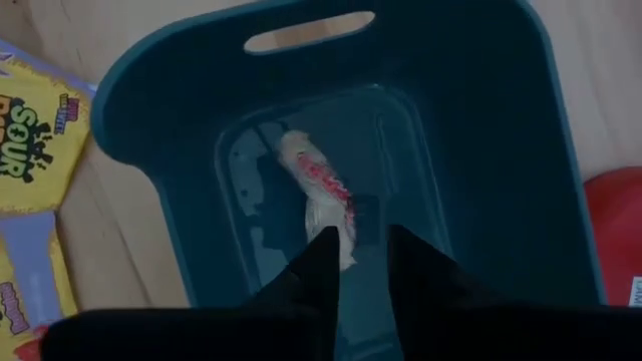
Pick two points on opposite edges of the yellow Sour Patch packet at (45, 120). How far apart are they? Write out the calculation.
True span: about 6.9 cm
Edge pixels: (45, 65), (45, 209)
Span in pixels = 209 - 65 = 144 px
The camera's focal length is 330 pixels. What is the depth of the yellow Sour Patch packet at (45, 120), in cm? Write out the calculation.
Depth = focal length * true span / span in pixels = 330 * 6.9 / 144 = 15.8 cm
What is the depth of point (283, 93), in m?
0.161
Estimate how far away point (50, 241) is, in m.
0.159
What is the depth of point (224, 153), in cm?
16.9
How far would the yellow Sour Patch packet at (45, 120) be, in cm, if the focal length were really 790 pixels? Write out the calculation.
Depth = focal length * true span / span in pixels = 790 * 6.9 / 144 = 37.9 cm
